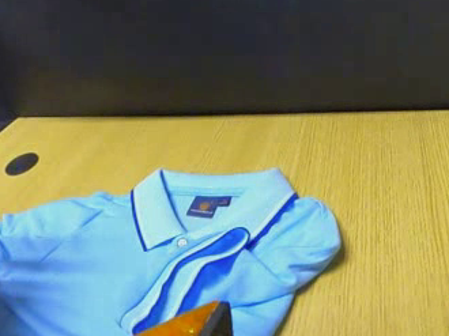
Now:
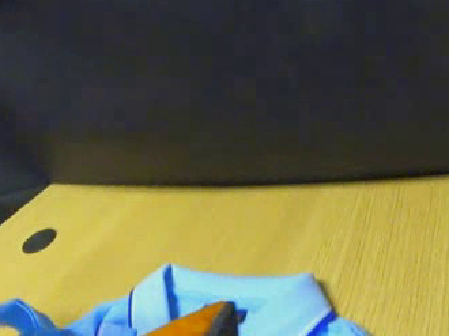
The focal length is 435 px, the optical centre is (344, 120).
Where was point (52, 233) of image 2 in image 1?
[33, 157]
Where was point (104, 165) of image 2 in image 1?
[84, 98]
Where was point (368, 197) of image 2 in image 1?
[308, 125]
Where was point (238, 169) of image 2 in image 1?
[206, 102]
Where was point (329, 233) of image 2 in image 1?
[283, 147]
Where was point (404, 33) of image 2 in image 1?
[350, 8]
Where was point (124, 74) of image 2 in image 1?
[125, 20]
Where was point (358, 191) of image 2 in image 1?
[301, 121]
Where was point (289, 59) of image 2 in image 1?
[264, 19]
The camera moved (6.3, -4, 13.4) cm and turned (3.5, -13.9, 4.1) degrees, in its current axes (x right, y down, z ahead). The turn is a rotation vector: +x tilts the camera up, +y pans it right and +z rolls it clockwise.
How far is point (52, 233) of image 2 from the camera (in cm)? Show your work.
In image 1: (33, 157)
Lens distortion: too large to triangulate
Estimated depth ≈ 40.2 cm
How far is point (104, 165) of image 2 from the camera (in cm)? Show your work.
In image 1: (84, 98)
Lens distortion: too large to triangulate
Estimated depth ≈ 46.1 cm
